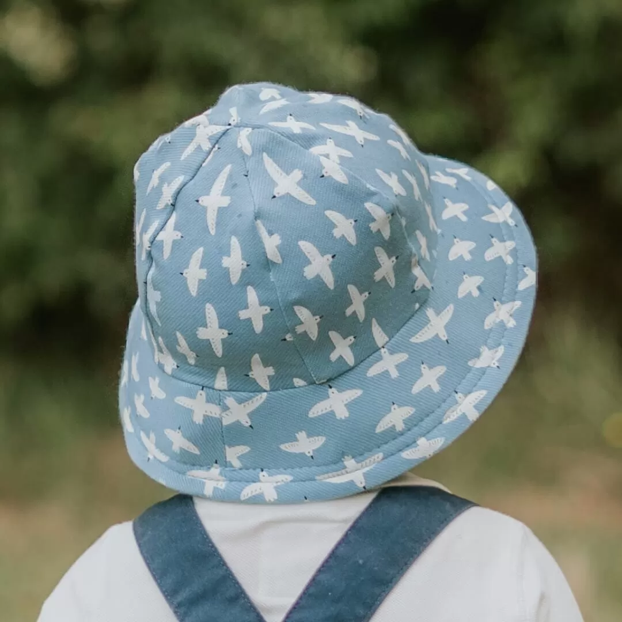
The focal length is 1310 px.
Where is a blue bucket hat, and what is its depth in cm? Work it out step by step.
Pixel: (312, 301)
Edges: (147, 472), (446, 161)
Size in pixels = √((446 - 147)² + (472 - 161)²) = 431 px
Actual size ≈ 24.0 cm
Depth = focal length × actual size / size in pixels = 1310 × 24.0 / 431 = 72.9 cm
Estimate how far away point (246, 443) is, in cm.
73.4
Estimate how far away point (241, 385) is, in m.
0.730
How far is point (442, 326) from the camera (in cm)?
75.9
